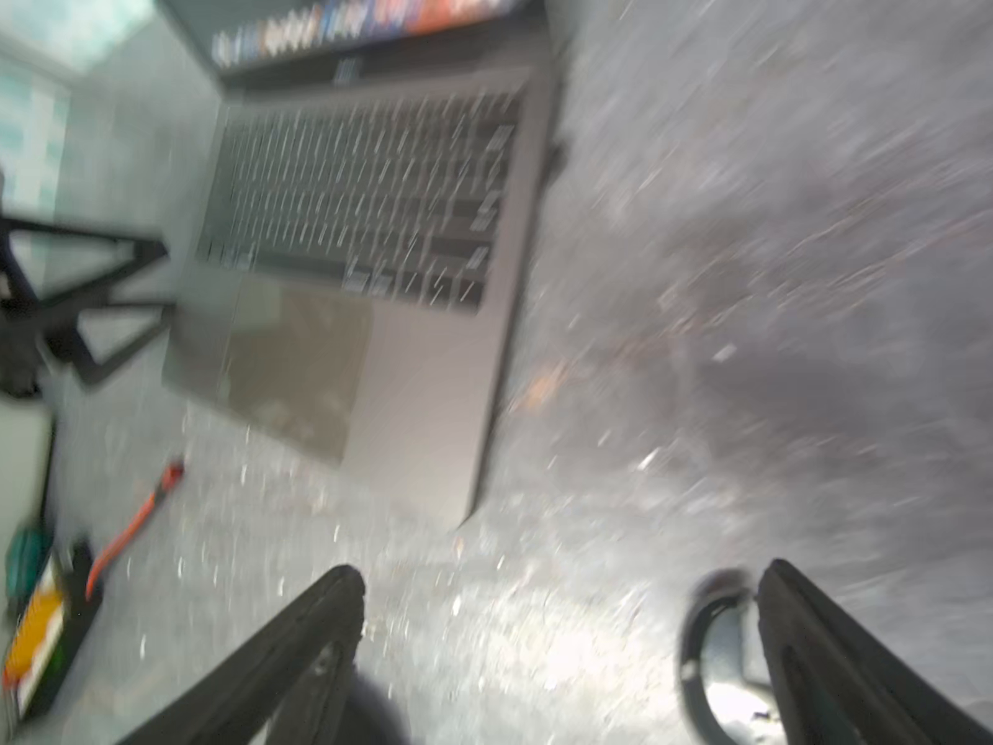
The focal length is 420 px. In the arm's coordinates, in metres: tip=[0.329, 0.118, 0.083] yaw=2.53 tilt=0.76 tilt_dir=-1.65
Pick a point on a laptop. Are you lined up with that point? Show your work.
Laptop: at (355, 267)
Going straight down, the gripper lands at: (645, 533)
Error right in the picture: about -0.168 m
Error up in the picture: about 0.125 m
Picture right, in the arm's axes = (cos(yaw), sin(yaw)) = (cos(2.53), sin(2.53)) = (-0.819, 0.574)
Picture up, in the arm's axes = (-sin(yaw), cos(yaw)) = (-0.574, -0.819)
Move = error right * picture right + error up * picture up = -0.168 * (-0.819, 0.574) + 0.125 * (-0.574, -0.819) = (0.066, -0.199) m
Goal = tip + move = (0.329, 0.118) + (0.066, -0.199) = (0.395, -0.081) m
Length of the move = sqrt(0.066^2 + (-0.199)^2) = 0.210 m
Lined up (within 0.02 m)? 0.210 >= 0.02, so no
